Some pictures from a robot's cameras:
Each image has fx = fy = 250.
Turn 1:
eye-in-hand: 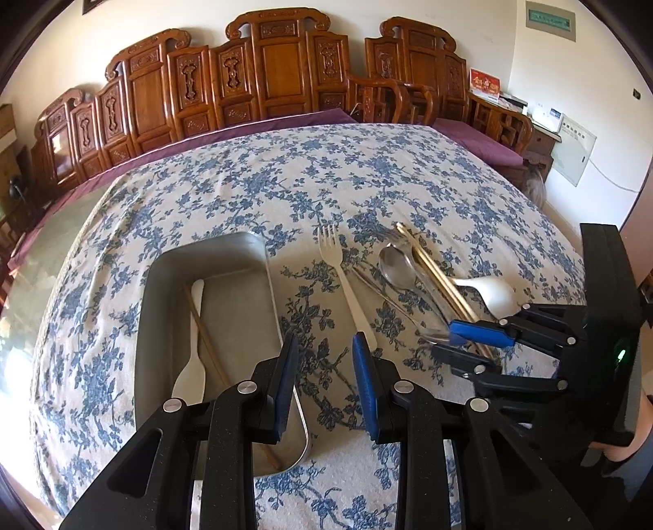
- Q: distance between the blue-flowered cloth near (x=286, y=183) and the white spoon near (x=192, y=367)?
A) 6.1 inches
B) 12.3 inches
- B
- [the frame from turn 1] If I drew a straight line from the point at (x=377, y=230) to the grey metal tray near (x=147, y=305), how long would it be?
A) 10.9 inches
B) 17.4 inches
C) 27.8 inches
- A
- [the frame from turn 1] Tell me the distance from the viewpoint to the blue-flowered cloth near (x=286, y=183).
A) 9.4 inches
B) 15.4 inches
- B
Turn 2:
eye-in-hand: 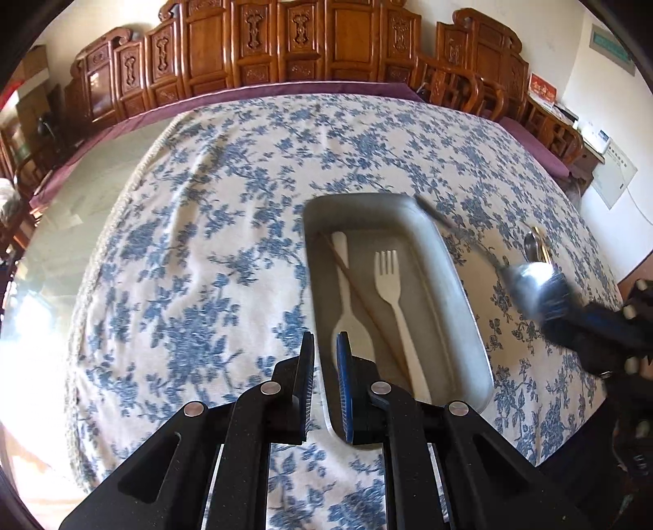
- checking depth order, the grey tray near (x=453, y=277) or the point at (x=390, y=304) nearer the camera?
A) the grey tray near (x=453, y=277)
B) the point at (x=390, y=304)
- A
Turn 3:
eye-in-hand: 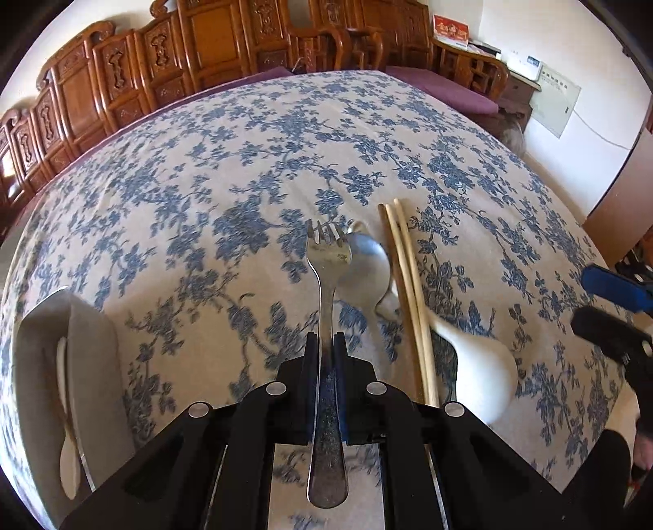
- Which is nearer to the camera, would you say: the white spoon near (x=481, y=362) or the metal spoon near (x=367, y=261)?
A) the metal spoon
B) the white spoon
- B
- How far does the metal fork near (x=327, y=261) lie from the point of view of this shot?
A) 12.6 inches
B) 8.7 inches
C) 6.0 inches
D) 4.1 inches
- C
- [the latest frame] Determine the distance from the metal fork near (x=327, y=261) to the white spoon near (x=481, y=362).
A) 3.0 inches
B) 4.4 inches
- B
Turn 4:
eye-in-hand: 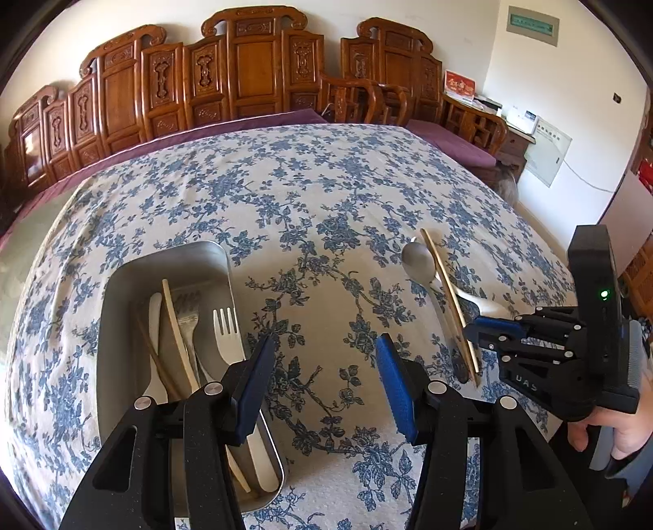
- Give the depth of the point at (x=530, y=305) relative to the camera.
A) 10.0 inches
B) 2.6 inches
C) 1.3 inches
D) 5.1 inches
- A
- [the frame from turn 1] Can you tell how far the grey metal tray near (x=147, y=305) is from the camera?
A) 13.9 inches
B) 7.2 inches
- B
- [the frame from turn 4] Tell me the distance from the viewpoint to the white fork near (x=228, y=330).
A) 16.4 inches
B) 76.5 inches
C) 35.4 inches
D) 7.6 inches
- D
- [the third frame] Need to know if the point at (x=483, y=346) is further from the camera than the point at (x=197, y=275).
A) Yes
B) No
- B
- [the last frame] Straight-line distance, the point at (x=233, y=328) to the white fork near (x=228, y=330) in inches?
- 0.2 inches
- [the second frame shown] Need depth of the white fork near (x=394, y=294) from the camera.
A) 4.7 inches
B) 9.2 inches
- B
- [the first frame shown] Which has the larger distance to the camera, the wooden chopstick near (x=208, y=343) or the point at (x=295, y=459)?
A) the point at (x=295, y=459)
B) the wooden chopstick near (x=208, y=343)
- B
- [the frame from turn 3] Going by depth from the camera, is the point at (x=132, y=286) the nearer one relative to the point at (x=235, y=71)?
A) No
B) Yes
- B
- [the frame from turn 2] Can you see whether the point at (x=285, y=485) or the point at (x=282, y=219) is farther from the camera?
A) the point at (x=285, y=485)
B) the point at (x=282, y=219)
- B
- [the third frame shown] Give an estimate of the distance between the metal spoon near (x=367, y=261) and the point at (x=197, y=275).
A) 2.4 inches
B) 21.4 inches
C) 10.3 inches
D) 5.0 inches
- D
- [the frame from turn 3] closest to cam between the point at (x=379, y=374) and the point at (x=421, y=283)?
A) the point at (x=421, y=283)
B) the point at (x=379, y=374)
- B
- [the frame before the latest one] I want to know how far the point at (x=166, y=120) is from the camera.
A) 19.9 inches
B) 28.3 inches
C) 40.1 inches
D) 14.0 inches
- D
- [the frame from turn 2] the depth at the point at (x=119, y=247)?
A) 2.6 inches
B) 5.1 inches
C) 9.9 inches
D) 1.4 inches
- C
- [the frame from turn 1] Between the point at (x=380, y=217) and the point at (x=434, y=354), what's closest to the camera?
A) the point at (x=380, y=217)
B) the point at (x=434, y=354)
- B
